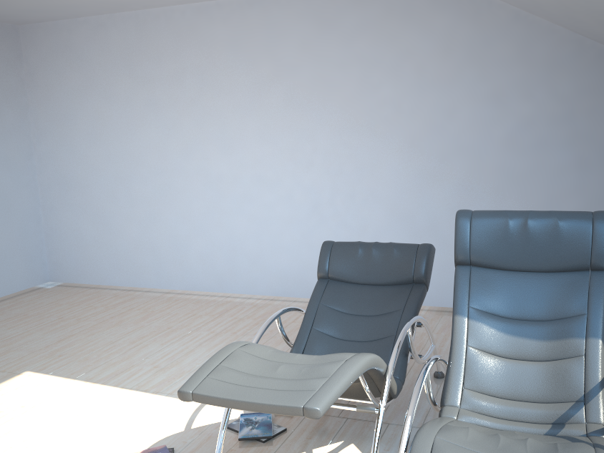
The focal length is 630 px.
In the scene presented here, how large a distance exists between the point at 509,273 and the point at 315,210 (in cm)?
310

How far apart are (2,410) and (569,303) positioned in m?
3.46

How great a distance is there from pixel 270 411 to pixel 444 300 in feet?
12.0

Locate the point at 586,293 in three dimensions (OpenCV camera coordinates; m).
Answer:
(1.34, 0.31, 2.96)

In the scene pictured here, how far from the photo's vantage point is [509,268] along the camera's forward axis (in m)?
3.16

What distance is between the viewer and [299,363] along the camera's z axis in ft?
9.21

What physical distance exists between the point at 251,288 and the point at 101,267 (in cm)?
189

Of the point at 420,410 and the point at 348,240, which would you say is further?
the point at 348,240

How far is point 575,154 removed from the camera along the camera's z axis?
5.16 m

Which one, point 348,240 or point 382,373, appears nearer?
point 382,373

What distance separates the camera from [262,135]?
618 centimetres

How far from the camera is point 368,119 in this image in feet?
18.9

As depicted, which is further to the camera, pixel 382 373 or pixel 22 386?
pixel 22 386

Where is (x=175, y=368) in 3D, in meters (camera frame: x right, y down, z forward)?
(-0.93, 1.05, 4.67)

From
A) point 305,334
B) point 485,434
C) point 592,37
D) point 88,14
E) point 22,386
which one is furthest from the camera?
point 88,14

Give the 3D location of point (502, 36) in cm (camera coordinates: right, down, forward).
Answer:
(165, -156, 523)

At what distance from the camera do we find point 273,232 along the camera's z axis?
630 centimetres

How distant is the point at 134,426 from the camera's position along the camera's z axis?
3753mm

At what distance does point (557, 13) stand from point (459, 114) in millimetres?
1193

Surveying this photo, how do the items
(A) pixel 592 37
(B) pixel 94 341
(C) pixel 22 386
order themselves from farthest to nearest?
(B) pixel 94 341 → (A) pixel 592 37 → (C) pixel 22 386

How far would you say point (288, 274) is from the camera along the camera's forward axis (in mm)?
6316

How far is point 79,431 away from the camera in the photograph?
373 centimetres

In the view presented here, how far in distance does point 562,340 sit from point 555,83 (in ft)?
9.64
